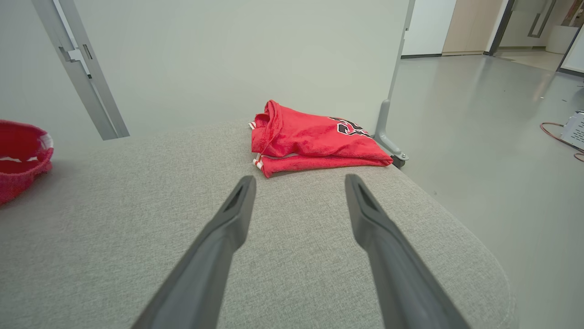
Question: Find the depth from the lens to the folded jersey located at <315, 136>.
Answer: 348 millimeters.

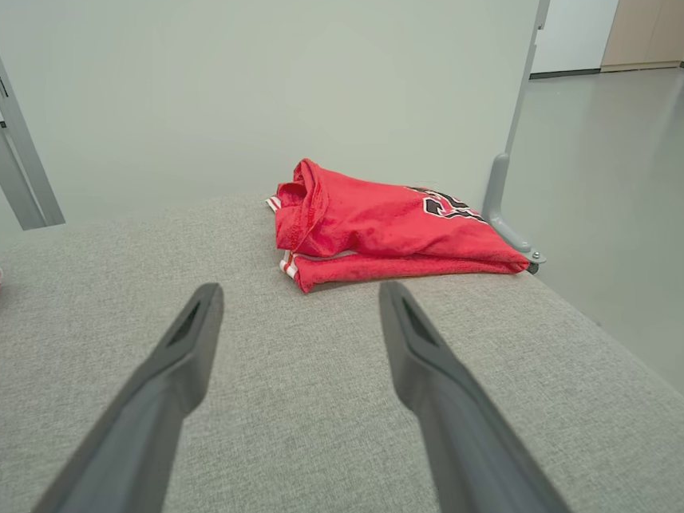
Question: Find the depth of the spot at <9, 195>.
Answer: 606 millimeters.

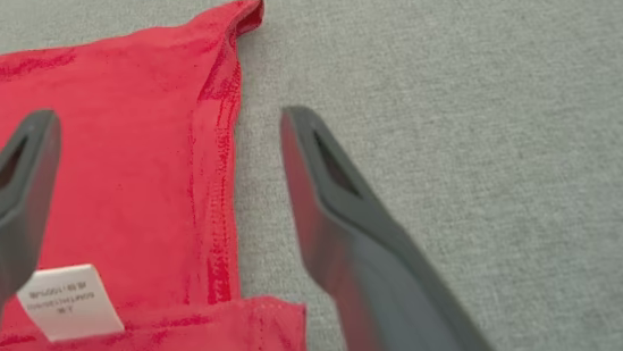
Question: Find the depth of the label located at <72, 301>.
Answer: 166 millimeters.

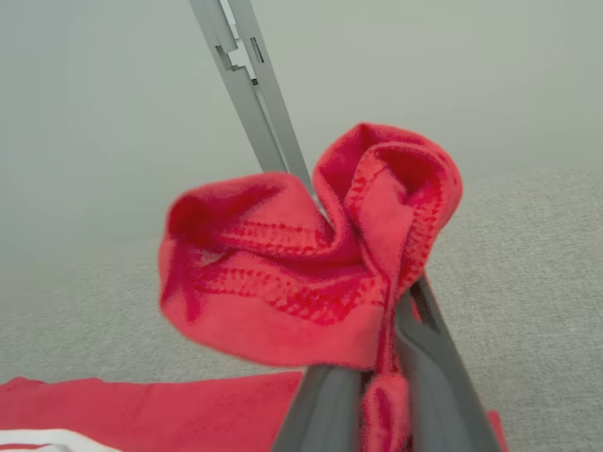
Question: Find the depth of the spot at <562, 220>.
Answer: 277 millimeters.

